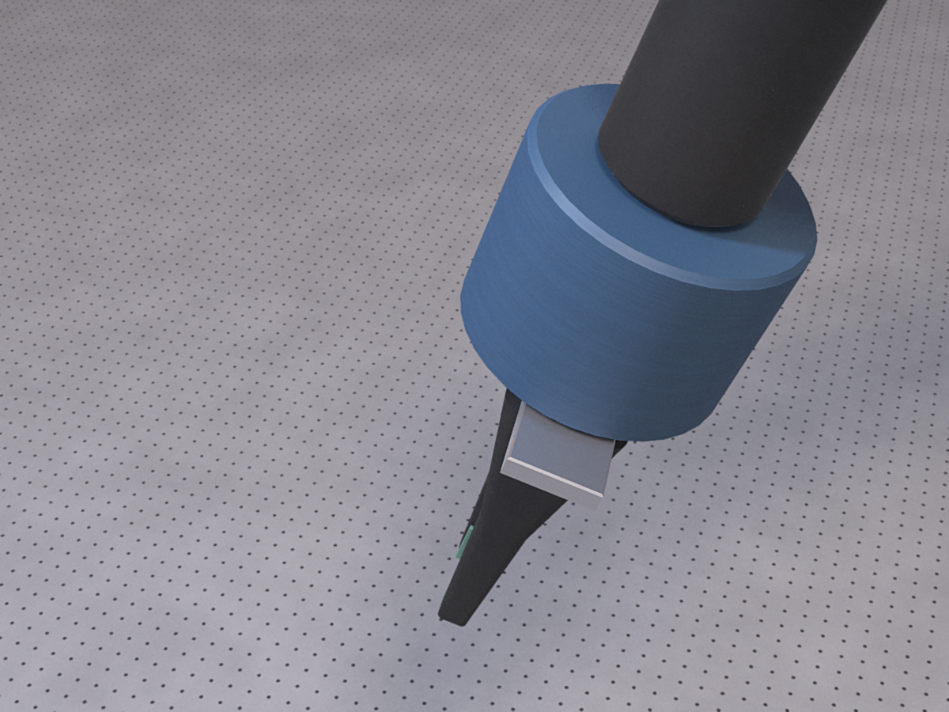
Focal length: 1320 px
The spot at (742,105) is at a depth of 0.265 m.
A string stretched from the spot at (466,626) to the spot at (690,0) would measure 0.660 m.
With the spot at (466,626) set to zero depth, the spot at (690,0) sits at -0.610 m.
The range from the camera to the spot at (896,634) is 0.864 m.
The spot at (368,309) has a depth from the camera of 1.155 m.
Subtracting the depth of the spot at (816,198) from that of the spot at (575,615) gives -0.422 m.
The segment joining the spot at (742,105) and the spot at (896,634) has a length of 0.679 m.
